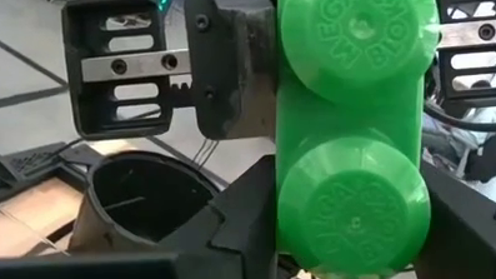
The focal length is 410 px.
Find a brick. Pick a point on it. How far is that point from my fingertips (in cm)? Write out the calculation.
Where the fingertips would meet: pixel (339, 168), depth ≈ 11.0 cm
Brick: pixel (354, 113), depth ≈ 8.1 cm
Ahead = object depth - fingertip depth = 8.1 - 11.0 = -2.9 cm
Right of the fingertips ≈ 0.0 cm
Down from the fingertips ≈ -1.6 cm
Straight-line distance = √(ahead² + right² + down²) = √((-2.9)² + 0.0² + (-1.6)²) = 3.3 cm
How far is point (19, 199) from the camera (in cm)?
53.0
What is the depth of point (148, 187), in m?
0.557
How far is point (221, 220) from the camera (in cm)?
7.0
